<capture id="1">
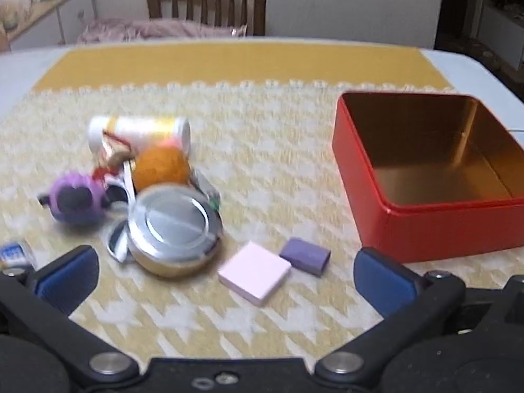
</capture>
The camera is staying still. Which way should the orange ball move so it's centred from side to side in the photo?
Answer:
Right.
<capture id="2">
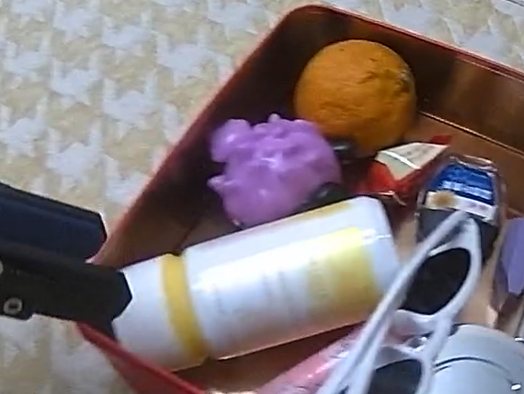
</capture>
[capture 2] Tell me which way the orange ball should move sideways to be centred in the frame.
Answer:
Left.
